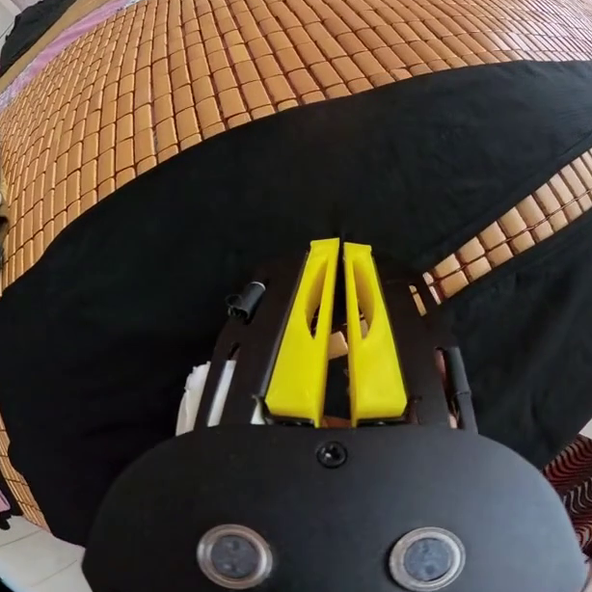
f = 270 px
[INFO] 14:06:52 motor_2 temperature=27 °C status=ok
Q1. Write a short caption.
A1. A yellow-fingered gripper reaches over black clothing on a brown tiled mat.

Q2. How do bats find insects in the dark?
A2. Many bats use echolocation, making high-pitched calls and listening for the echoes.

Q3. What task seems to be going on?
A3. The gripper seems to be handling or folding a black garment laid out on a mat.

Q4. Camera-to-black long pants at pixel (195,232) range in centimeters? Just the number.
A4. 19.9

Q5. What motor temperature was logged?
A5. 27 °C

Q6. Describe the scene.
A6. A gripper with two yellow fingers and a black body is held over a black garment. The garment is spread on a mat made of shiny brown tiles. Bits of pale floor and a dark patterned fabric show near the bottom corners.

